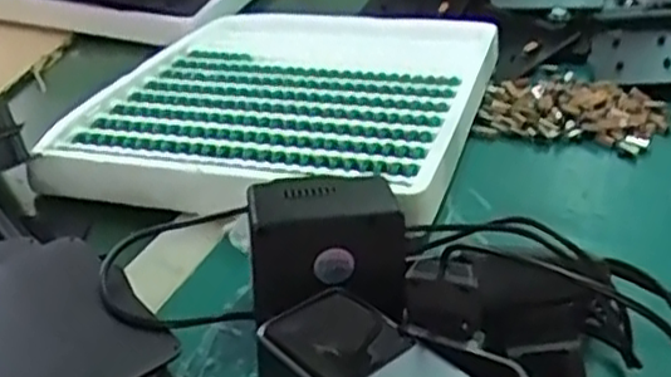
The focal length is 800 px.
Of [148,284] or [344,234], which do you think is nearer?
[344,234]

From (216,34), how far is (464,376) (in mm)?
536

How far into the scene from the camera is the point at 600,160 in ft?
2.014

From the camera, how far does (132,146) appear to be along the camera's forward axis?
0.571 meters

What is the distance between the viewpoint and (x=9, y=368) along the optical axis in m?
0.371

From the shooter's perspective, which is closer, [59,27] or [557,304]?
[557,304]

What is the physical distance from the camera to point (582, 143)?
0.627 metres

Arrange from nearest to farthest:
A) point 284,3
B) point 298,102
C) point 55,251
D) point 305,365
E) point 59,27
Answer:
point 305,365, point 55,251, point 298,102, point 59,27, point 284,3

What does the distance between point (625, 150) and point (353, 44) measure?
10.92 inches

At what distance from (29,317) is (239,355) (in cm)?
10.4

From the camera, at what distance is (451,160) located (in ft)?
1.798

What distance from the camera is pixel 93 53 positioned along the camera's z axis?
0.820 meters

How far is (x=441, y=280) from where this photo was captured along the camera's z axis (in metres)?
0.356

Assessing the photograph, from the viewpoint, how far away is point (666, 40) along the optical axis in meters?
0.782

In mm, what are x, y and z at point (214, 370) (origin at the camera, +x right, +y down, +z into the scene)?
(-61, 91, 407)

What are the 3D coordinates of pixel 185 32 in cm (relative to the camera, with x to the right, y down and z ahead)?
(-14.6, -15.2, 78.2)

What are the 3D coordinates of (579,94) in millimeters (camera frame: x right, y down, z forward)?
(207, -79, 669)

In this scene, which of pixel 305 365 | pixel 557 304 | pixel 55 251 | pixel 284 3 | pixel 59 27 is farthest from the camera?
pixel 284 3

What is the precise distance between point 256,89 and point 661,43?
0.414m

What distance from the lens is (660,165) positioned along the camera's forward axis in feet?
1.978

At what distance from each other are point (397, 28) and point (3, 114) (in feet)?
1.158

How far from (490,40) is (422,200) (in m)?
0.286

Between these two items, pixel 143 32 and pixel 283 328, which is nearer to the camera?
pixel 283 328
